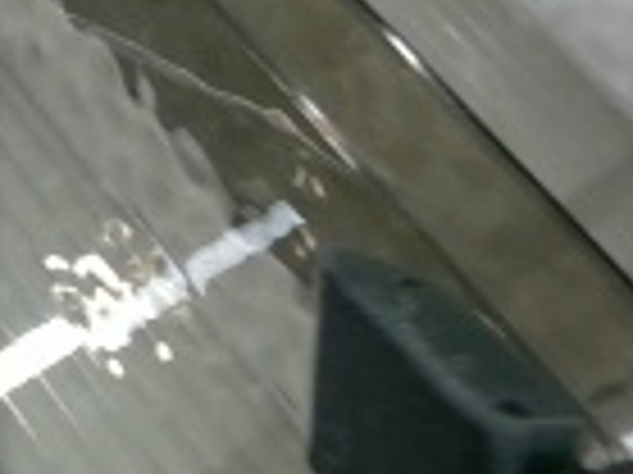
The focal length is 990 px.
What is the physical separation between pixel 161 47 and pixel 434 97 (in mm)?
61

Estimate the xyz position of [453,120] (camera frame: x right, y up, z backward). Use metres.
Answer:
(0.026, 0.024, -0.217)

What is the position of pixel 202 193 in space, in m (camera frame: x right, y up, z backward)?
(-0.028, 0.011, -0.243)

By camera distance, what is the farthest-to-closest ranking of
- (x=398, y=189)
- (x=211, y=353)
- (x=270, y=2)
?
1. (x=211, y=353)
2. (x=270, y=2)
3. (x=398, y=189)

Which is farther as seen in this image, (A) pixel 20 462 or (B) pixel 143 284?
(B) pixel 143 284

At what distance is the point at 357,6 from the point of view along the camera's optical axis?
21.9 centimetres

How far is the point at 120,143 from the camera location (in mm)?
256

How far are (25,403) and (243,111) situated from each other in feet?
0.273

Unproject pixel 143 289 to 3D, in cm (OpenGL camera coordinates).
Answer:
(-4.4, -1.3, -25.0)

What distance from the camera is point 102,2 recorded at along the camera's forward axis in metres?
0.236

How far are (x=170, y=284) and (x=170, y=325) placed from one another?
0.038ft

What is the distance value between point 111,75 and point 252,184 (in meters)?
0.052

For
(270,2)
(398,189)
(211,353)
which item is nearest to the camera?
(398,189)

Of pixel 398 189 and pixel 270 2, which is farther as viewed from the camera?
pixel 270 2

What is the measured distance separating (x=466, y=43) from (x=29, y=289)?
0.182 metres

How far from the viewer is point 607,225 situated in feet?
1.100

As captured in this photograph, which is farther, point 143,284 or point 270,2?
point 143,284

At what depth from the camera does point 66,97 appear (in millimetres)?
263

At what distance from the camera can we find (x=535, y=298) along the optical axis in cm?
22.1

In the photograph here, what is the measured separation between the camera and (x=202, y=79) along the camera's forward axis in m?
0.223

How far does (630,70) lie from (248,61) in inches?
7.48

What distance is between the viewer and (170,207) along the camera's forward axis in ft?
0.830

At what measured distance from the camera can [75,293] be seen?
0.241m
